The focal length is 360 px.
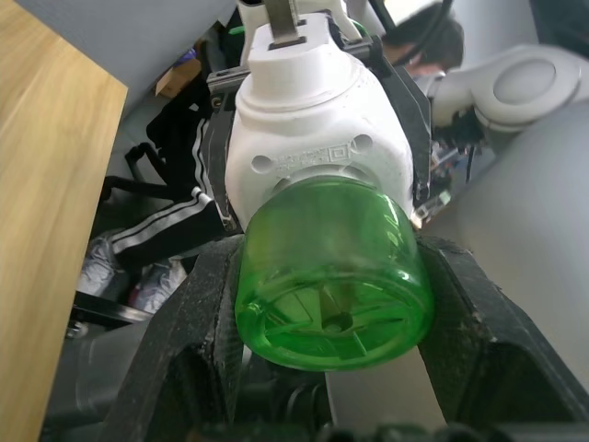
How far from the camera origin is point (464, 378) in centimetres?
6.5

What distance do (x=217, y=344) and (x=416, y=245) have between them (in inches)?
1.84

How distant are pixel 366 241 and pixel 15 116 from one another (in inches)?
16.47

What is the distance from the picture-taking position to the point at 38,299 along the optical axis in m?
0.275

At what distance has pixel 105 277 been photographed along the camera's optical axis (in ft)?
3.360

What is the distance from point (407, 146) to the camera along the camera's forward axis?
10.4 centimetres

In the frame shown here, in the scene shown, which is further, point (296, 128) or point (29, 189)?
point (29, 189)

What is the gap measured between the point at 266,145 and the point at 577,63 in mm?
278

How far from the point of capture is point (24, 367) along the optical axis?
0.800 ft

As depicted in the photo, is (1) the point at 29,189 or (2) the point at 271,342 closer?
(2) the point at 271,342

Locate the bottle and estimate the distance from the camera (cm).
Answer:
[336,277], 6.8 cm

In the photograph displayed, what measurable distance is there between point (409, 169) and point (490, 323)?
0.178 feet

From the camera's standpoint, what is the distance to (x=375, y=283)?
2.70 inches

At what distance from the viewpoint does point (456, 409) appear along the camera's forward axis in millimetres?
66

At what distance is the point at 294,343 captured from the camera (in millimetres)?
79

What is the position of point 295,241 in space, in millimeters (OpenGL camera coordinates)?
(1, -5, -74)

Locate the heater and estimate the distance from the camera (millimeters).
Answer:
(317, 129), 93 millimeters

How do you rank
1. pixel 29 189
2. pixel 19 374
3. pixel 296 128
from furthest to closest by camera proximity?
1. pixel 29 189
2. pixel 19 374
3. pixel 296 128

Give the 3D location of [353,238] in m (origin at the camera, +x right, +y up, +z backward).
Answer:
(0.013, -0.004, -0.073)
